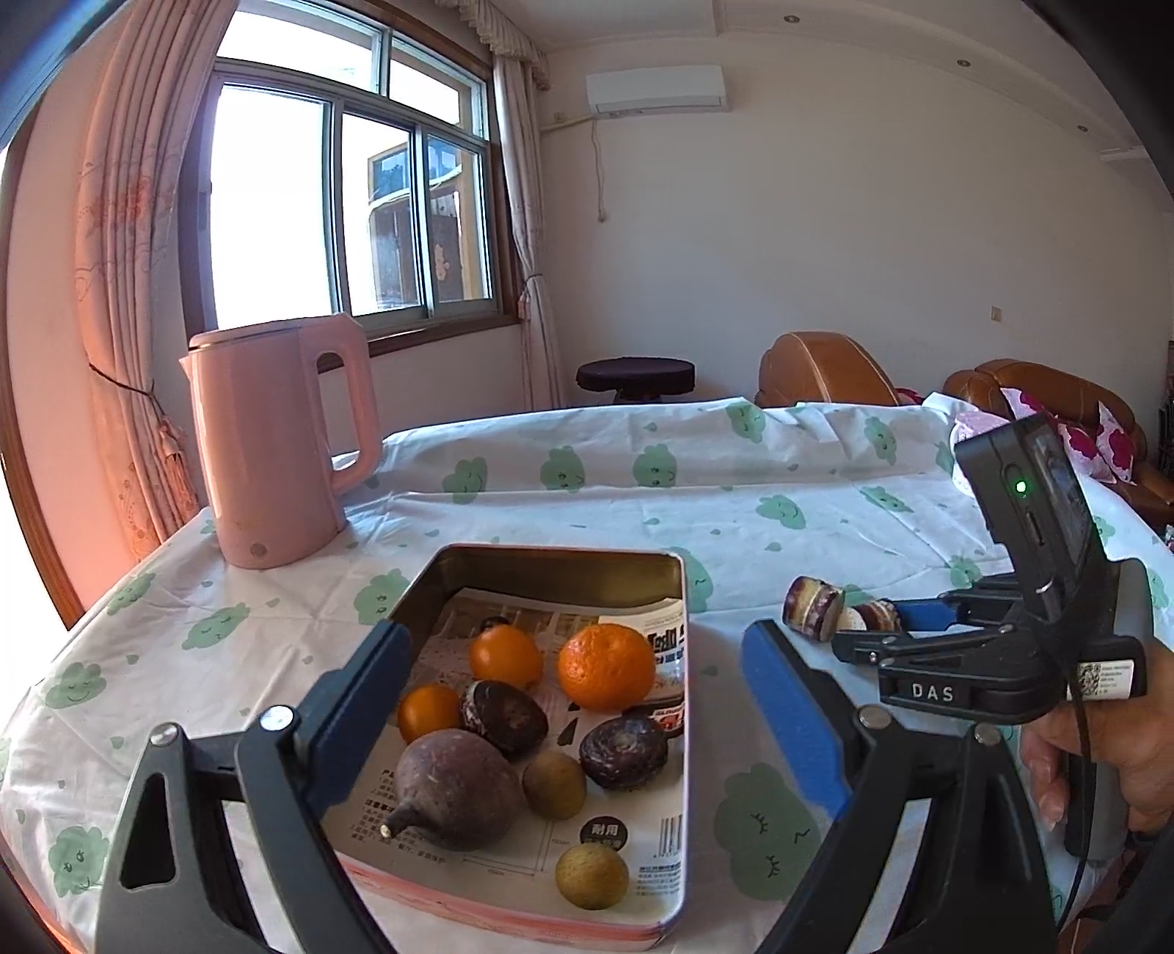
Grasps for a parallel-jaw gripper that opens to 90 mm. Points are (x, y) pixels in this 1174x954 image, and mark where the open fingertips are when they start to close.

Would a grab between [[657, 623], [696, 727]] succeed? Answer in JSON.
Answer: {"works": false, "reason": "slips"}

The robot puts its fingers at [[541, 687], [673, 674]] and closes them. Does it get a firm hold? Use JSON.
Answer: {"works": true}

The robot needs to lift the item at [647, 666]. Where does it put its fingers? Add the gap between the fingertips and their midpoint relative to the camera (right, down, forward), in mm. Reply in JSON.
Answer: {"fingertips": [[546, 680], [670, 685]], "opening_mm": 62, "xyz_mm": [16, 90, 209]}

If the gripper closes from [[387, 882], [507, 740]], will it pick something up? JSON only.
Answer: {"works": true}

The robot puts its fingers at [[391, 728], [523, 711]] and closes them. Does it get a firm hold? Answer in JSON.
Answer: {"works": false, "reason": "misses"}

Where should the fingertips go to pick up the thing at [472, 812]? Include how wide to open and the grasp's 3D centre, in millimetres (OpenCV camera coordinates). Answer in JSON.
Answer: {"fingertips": [[369, 845], [537, 765]], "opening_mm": 79, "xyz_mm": [-47, 119, 141]}

